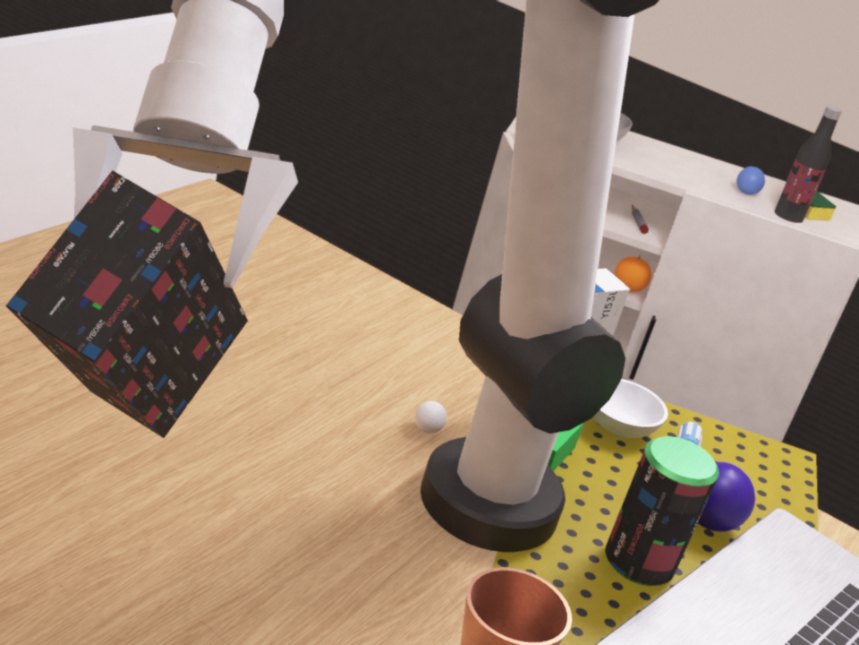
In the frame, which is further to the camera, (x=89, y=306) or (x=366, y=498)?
(x=366, y=498)

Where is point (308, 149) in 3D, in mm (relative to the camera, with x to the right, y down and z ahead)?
(-387, -552, 3927)

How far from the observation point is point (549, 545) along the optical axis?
43.74 inches

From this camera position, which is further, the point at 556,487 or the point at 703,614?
the point at 556,487

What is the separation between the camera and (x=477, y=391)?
1.307m

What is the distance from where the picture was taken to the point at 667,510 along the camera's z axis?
3.439 feet

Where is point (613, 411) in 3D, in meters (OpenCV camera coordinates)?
(0.198, 0.096, 1.327)

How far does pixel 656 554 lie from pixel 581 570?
0.068m

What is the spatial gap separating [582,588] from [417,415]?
9.56 inches

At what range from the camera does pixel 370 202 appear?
3697 millimetres

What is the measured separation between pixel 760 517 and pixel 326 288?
1.772 ft

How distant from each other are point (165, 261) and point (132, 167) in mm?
784

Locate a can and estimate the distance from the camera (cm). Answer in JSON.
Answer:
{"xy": [660, 511], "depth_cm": 105.0}

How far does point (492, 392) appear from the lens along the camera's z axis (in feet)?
3.448

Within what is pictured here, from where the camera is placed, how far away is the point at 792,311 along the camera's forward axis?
97.53 inches

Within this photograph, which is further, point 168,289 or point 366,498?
point 366,498

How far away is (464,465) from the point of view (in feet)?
3.603

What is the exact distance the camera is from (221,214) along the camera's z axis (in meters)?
1.515
